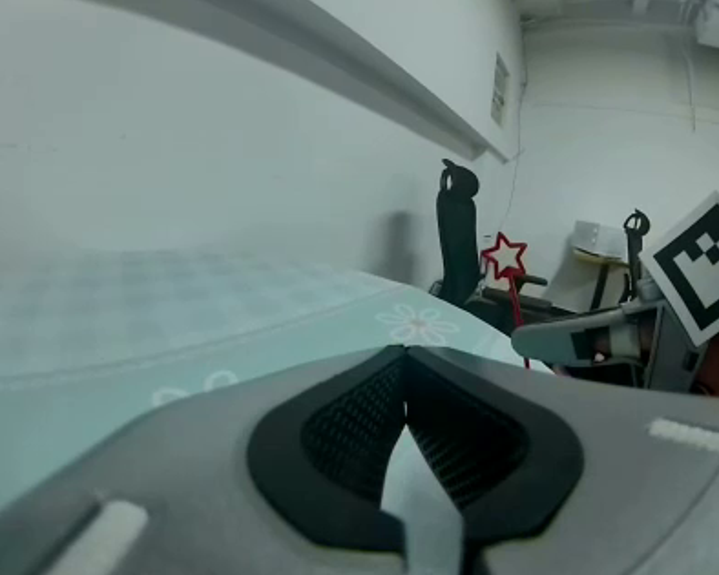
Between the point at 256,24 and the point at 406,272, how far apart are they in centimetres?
145.0

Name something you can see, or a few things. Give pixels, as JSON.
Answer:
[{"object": "star stick", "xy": [504, 258]}]

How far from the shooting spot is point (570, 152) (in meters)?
1.924

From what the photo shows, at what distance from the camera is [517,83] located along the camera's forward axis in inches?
75.45

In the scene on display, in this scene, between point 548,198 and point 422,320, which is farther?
point 548,198

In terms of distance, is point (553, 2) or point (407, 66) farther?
point (553, 2)

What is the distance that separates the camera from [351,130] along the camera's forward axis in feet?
3.240

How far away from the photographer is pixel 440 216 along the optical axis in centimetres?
104.9

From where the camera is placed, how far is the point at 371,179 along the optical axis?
1180mm

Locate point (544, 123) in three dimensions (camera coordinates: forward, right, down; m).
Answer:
(2.003, 1.831, -1.553)

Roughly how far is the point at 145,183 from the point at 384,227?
104.0 cm

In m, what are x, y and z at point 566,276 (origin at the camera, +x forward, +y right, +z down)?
(2.244, 1.975, -0.007)

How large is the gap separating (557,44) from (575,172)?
143.7 centimetres

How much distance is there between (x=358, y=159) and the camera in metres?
1.078

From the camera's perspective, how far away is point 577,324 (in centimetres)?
15.8

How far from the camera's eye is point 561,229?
2.170 m

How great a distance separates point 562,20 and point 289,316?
3.505m
